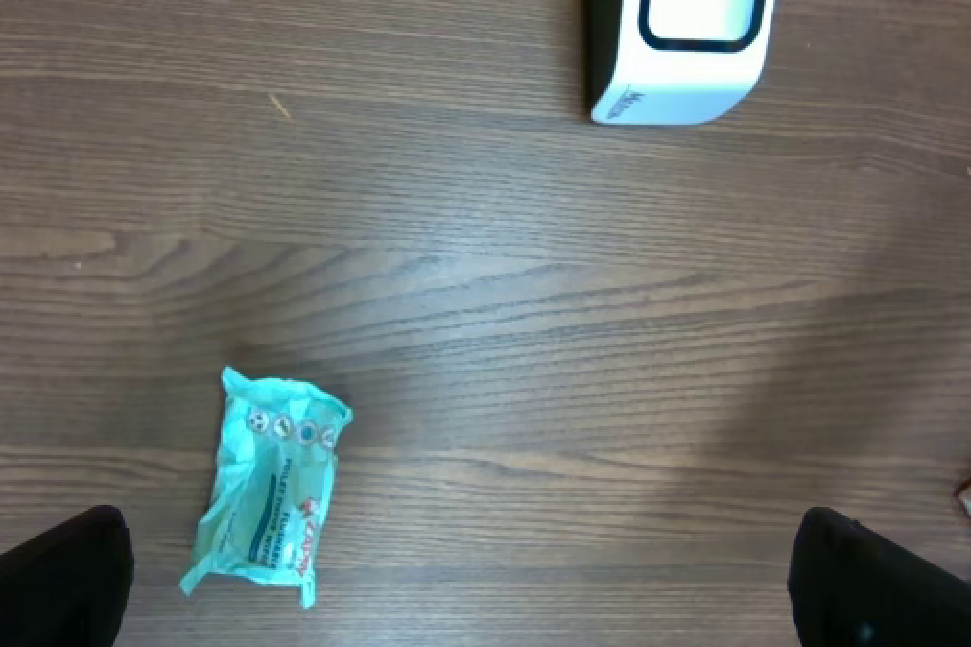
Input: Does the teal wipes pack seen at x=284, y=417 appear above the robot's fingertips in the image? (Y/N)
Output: Y
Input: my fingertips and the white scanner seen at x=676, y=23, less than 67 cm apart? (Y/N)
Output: Y
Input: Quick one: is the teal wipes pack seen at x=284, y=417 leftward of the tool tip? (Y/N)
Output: Y
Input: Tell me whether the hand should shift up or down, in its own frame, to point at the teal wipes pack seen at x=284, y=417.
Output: down
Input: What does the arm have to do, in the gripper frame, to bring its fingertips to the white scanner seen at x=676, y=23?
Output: 12 cm right, then 7 cm up, then 30 cm forward
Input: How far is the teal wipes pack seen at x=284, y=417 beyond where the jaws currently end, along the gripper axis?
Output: about 22 cm
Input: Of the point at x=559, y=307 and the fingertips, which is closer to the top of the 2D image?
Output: the point at x=559, y=307
